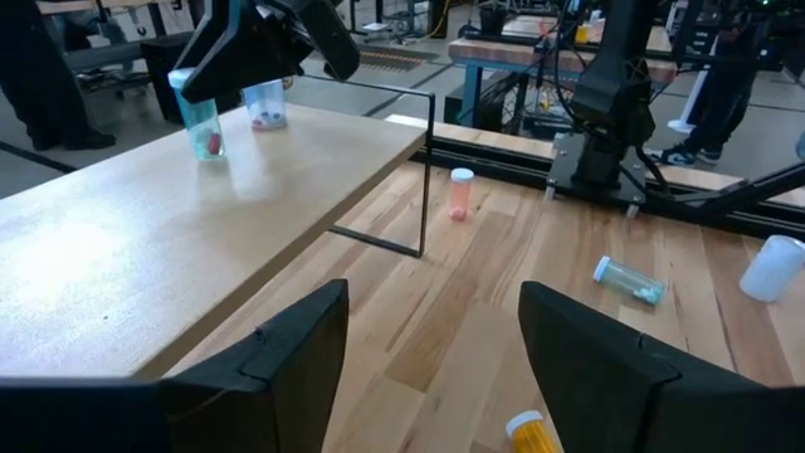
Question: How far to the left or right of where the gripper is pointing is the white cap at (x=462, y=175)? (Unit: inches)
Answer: 2.3 inches right

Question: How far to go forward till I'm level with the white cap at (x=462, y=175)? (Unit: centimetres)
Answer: 39.7 centimetres

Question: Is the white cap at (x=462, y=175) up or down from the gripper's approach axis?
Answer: down

